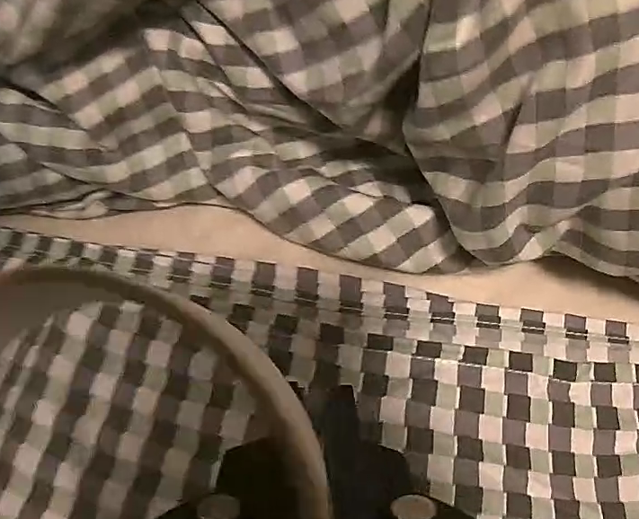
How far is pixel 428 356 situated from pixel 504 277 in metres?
0.05

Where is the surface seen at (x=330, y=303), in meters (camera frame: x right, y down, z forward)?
(0.004, 0.018, 0.225)

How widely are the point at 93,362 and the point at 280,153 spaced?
0.12 m

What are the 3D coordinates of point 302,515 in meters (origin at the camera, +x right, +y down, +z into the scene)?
(-0.003, 0.041, 0.082)

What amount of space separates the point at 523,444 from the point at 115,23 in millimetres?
235

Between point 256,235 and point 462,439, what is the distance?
0.416 feet

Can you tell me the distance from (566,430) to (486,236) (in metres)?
0.08

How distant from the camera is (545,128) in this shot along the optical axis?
6.40 inches

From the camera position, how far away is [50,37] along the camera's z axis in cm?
19.9

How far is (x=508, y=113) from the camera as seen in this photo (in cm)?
16.6

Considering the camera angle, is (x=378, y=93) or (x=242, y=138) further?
(x=242, y=138)

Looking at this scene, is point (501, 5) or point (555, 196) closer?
point (501, 5)

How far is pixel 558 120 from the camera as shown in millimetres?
159

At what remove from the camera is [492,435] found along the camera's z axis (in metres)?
0.19

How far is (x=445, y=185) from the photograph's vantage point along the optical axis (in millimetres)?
205

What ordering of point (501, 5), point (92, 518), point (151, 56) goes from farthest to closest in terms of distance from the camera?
point (151, 56), point (92, 518), point (501, 5)

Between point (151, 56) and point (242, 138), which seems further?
point (242, 138)

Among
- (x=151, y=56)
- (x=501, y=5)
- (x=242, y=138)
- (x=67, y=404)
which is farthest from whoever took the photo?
(x=242, y=138)

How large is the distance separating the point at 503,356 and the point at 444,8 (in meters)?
0.13

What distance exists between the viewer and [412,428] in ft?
0.63

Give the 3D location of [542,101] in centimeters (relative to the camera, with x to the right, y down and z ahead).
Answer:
(6.9, -4.9, 15.8)

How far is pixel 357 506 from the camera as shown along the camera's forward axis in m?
0.08

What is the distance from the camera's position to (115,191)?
0.843ft
